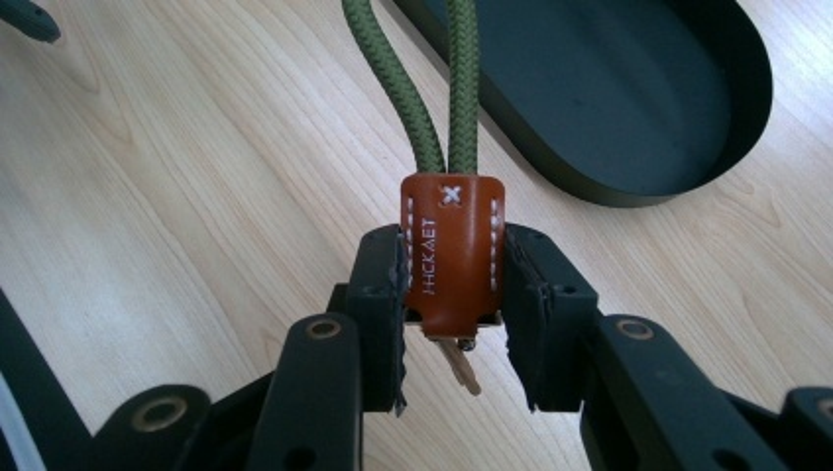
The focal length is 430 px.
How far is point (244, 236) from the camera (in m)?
0.245
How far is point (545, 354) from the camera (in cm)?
7.7
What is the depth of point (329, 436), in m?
0.050
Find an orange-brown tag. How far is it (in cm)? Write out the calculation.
Pixel: (452, 201)
Edge pixels: (452, 175), (452, 336)
Size in pixels = 336 - 175 = 161 px
Real size ~ 3.6 cm
Distance = focal length * real size / size in pixels = 430 * 3.6 / 161 = 9.6 cm
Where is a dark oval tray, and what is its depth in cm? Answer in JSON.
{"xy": [625, 83], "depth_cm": 27.3}
